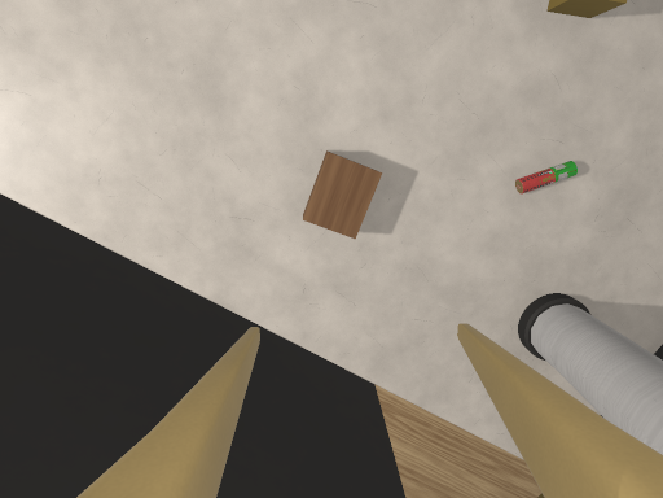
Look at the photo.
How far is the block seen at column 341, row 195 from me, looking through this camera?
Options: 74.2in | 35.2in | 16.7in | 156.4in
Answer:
16.7in
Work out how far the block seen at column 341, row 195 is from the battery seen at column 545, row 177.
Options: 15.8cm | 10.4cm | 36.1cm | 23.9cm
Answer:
23.9cm
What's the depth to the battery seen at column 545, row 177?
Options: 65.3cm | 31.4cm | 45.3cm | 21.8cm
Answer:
45.3cm
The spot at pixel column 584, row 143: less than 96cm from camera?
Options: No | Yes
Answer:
Yes
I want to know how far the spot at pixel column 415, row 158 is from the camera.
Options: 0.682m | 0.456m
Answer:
0.456m
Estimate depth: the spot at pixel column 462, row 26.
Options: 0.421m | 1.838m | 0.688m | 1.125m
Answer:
0.421m
